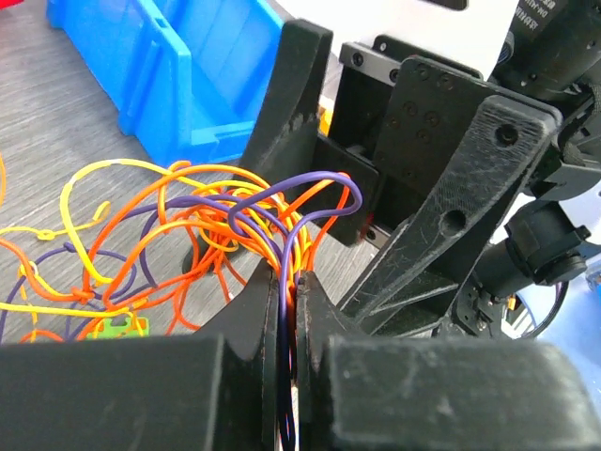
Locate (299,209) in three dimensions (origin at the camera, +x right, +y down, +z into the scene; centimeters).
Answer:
(-0.1, -0.8, 21.7)

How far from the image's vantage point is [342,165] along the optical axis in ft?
0.639

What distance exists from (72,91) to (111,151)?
7.0 centimetres

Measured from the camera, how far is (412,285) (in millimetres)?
167

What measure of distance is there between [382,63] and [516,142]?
6.8 centimetres

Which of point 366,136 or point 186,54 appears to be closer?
point 366,136

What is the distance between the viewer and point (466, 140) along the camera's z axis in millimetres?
137

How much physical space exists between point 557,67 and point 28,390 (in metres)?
0.228

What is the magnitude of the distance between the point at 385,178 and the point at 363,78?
47 mm

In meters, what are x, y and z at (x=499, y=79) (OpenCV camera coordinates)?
(0.096, -0.070, 0.194)

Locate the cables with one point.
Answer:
(210, 221)

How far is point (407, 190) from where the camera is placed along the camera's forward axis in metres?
0.190

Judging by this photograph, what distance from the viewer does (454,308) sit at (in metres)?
0.463

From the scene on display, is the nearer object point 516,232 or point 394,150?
point 394,150

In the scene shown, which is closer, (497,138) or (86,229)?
(497,138)

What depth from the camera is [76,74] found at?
365 millimetres

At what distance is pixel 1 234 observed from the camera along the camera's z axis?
0.257 m

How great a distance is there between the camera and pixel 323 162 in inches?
7.90
